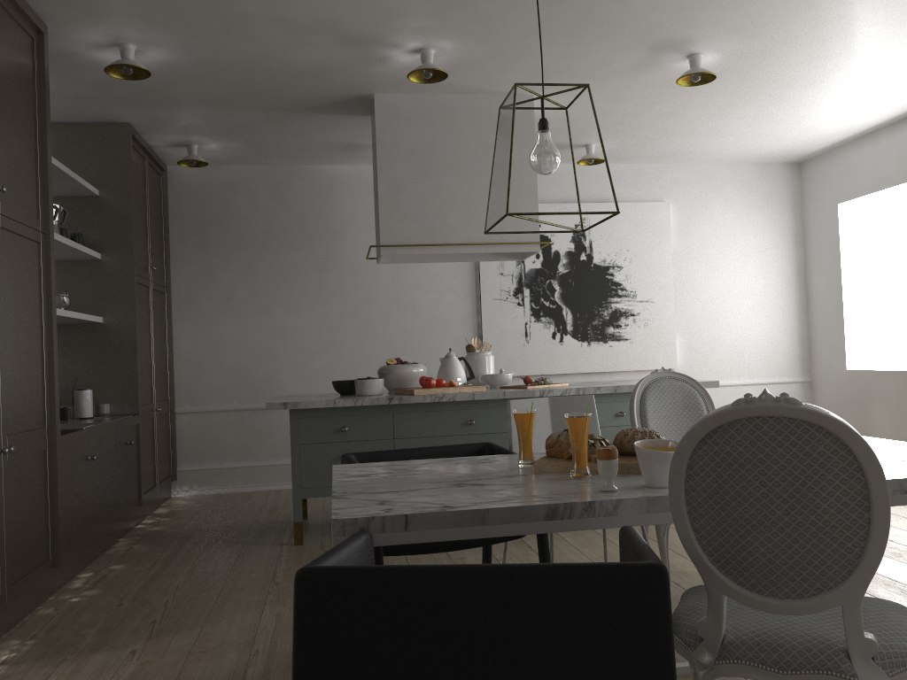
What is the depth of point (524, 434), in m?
2.235
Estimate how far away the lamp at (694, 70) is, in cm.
396.2
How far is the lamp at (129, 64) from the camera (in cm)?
355.0
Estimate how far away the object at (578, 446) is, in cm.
203.5
